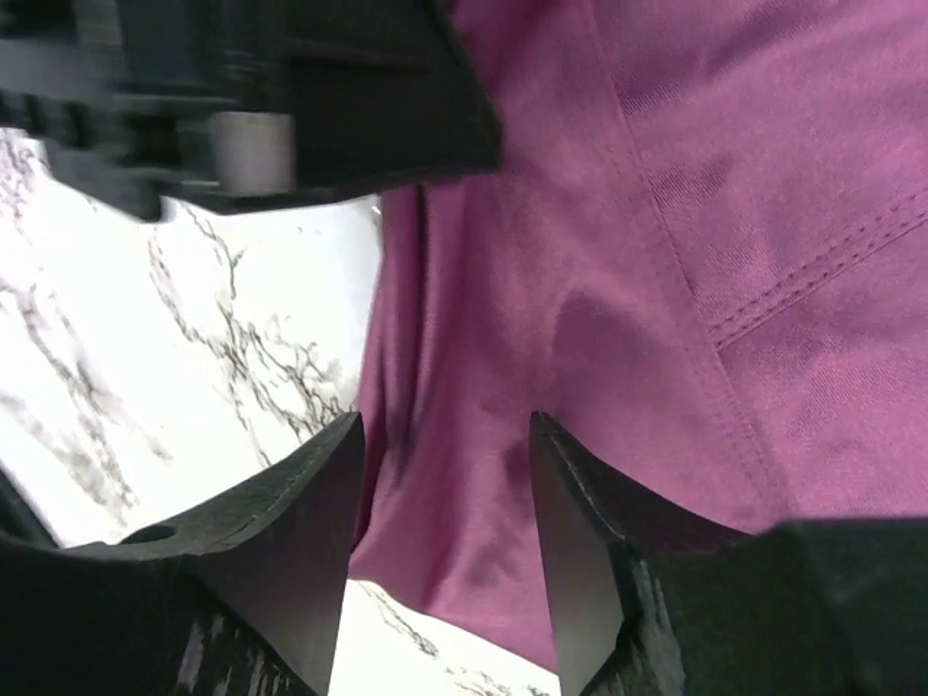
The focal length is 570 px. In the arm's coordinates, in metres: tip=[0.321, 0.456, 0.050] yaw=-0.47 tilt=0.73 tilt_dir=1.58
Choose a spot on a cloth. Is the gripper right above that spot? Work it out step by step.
Cloth: pixel (685, 274)
Spot straight below the gripper: (484, 393)
Error right in the picture ≈ 0.055 m
Error up in the picture ≈ 0.038 m
Picture right, in the arm's axes = (cos(yaw), sin(yaw)) = (cos(-0.47), sin(-0.47)) = (0.892, -0.453)
Picture up, in the arm's axes = (-sin(yaw), cos(yaw)) = (0.453, 0.892)
Move = error right · picture right + error up · picture up = 0.055 · (0.892, -0.453) + 0.038 · (0.453, 0.892) = (0.066, 0.009) m
New position = tip + move = (0.321, 0.456) + (0.066, 0.009) = (0.387, 0.465) m
Length of the move = √(0.066² + 0.009²) = 0.067 m
Lined up (within 0.02 m)? 0.067 ≥ 0.02, so no
